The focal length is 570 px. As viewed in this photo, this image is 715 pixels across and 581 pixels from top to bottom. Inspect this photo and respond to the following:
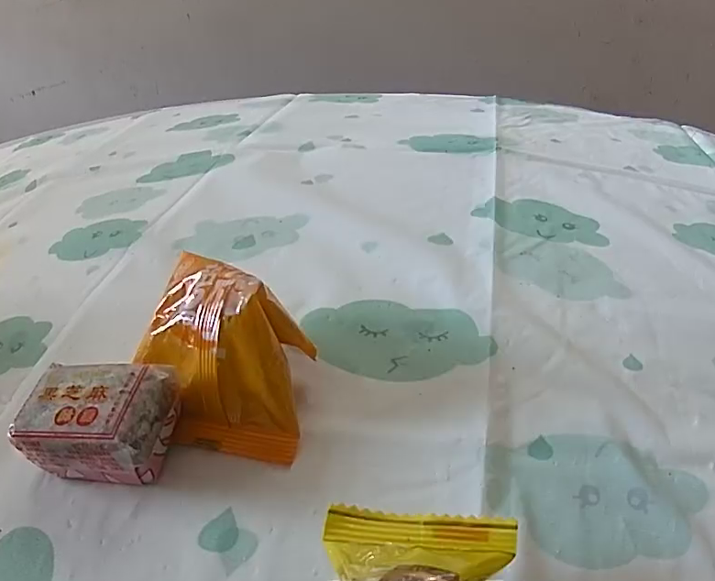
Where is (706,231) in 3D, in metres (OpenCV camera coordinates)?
(0.187, -0.044, 0.268)

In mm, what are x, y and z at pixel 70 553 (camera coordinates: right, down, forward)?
(-85, 69, 134)

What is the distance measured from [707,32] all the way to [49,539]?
4.013 ft

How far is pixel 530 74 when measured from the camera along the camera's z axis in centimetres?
103.4

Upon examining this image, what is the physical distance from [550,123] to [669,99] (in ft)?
2.519

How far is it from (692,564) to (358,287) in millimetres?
158

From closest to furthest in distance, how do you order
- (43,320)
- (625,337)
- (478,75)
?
1. (625,337)
2. (43,320)
3. (478,75)

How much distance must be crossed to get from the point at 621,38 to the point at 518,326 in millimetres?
1012

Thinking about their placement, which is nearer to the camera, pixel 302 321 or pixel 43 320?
pixel 302 321

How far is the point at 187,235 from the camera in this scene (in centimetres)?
28.5

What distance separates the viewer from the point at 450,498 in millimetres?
140

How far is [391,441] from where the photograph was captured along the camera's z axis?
0.159 metres

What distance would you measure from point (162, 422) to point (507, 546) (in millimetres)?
102

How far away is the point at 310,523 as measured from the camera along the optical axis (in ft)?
0.452

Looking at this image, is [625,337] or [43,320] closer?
[625,337]

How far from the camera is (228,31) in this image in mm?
1131

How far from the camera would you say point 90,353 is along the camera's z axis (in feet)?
0.692

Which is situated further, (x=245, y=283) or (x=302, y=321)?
(x=302, y=321)

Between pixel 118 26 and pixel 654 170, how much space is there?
4.141 ft

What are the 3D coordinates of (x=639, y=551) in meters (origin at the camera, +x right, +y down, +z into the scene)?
(0.073, 0.064, 0.121)

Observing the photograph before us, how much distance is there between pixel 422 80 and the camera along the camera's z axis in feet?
3.603

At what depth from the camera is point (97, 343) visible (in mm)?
216

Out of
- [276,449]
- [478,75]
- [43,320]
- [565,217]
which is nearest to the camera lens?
[276,449]
